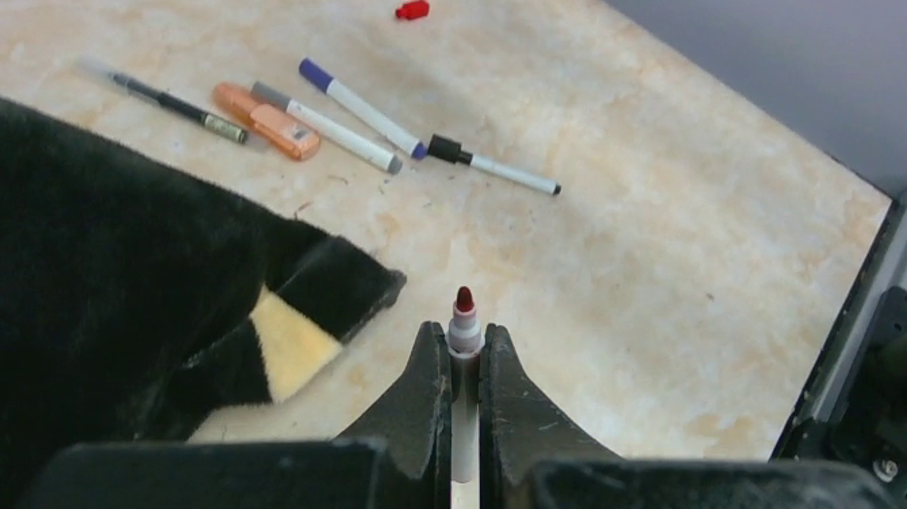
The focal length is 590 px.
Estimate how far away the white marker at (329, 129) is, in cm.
43.2
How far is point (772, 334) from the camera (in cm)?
42.3
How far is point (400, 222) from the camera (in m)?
0.39
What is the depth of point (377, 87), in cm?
46.9
